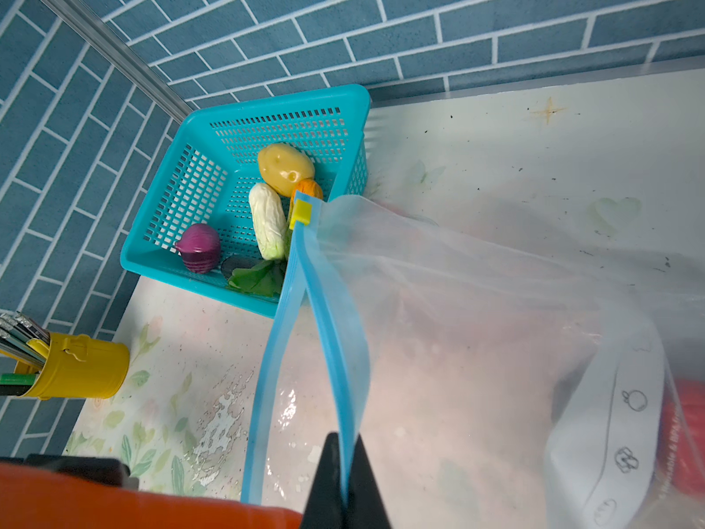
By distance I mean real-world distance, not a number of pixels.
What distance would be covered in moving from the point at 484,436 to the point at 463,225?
20.7 centimetres

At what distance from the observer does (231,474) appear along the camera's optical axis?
0.356 metres

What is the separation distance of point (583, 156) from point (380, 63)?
288mm

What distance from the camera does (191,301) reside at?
49.5 centimetres

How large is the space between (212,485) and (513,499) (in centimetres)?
34.3

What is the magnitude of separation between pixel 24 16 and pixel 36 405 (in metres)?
0.592

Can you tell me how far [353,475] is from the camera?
7.2 centimetres

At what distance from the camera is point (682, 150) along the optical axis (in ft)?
0.981

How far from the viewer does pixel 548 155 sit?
13.63 inches

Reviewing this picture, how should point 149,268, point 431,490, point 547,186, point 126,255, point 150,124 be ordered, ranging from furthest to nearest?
point 150,124
point 126,255
point 149,268
point 547,186
point 431,490

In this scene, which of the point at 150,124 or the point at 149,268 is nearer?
the point at 149,268

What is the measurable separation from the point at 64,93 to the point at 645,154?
2.694ft

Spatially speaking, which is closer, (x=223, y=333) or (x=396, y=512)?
(x=396, y=512)

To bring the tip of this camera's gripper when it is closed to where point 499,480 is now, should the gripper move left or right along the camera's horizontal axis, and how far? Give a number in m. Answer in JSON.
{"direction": "right", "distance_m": 0.133}

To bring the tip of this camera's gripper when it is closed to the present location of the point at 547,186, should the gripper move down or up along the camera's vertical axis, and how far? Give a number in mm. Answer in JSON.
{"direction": "up", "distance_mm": 133}

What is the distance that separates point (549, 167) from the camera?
0.341 meters

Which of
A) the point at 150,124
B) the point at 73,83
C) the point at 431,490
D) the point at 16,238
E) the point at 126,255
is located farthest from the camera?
the point at 150,124

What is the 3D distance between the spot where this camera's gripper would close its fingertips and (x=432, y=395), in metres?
0.238

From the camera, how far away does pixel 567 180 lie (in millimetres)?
329

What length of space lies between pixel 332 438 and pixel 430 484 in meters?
0.251

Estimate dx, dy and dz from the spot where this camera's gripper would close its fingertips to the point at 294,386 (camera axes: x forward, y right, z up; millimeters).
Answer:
(273, -67, -90)

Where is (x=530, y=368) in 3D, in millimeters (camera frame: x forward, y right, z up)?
(281, 164, -91)

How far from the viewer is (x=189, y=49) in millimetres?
521

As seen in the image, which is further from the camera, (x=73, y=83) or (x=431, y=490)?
(x=73, y=83)

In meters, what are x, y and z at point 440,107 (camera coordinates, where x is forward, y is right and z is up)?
(0.427, 0.122, 0.202)

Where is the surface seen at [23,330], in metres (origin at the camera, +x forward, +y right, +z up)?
(0.394, -0.462, -0.087)

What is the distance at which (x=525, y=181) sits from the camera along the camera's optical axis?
345 millimetres
